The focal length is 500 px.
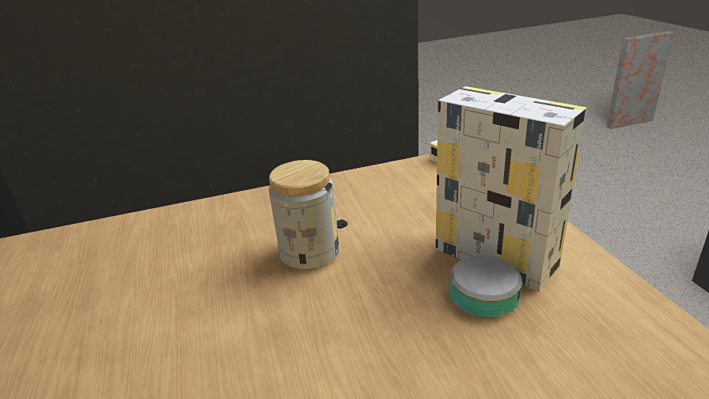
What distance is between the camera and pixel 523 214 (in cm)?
59.8

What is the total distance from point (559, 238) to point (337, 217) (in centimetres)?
34.1

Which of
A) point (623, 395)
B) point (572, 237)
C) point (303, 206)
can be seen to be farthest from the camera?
point (572, 237)

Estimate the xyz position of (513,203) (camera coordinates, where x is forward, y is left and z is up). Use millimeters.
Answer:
(600, -190, -4)

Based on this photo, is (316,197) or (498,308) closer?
(498,308)

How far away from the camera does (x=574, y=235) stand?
730 mm

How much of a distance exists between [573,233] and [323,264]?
1.200 feet

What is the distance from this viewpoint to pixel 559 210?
0.593 metres

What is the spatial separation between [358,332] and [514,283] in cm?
19.2

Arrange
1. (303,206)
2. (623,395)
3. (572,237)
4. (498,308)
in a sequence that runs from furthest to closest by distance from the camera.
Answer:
(572,237), (303,206), (498,308), (623,395)

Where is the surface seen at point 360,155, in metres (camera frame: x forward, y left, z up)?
(1.291, -0.015, 0.112)

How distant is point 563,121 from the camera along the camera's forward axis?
528mm

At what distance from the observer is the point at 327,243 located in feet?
2.261

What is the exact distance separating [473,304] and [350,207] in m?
0.310

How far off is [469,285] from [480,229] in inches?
3.41

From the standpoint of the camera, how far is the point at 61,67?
1002 millimetres

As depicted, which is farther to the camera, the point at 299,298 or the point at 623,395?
the point at 299,298

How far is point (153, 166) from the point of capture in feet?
3.767

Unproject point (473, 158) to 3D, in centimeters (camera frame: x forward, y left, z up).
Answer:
(61.3, -14.5, 5.0)

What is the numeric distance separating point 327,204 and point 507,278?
24.4 cm

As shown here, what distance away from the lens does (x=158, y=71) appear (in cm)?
105.8

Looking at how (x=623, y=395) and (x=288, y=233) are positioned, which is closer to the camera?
(x=623, y=395)

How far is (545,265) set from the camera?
2.025 ft
